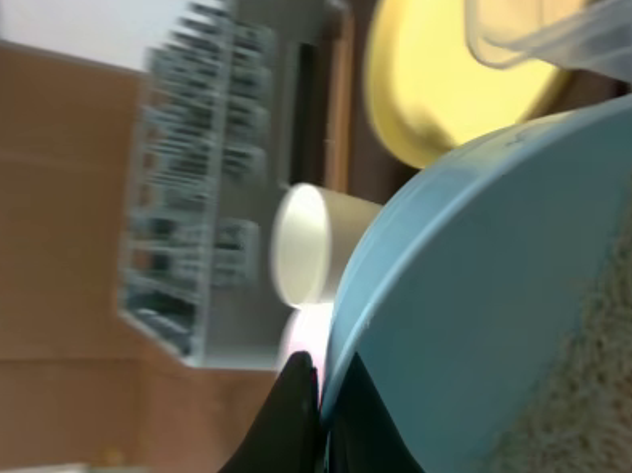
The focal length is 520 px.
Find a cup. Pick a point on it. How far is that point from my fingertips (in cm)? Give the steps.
Where the fingertips would meet: pixel (316, 395), depth ~ 9.5 cm
Cup: pixel (324, 217), depth ~ 31.2 cm
Forward = object depth - fingertip depth = 31.2 - 9.5 = 21.7 cm
Right of the fingertips ~ 0.4 cm
Down from the fingertips ~ -2.7 cm
Total distance = sqrt(forward**2 + right**2 + down**2) = sqrt(21.7**2 + 0.4**2 + (-2.7)**2) = 21.9 cm
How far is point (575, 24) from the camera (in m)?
0.149
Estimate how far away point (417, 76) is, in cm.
37.1
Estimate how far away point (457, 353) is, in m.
0.137
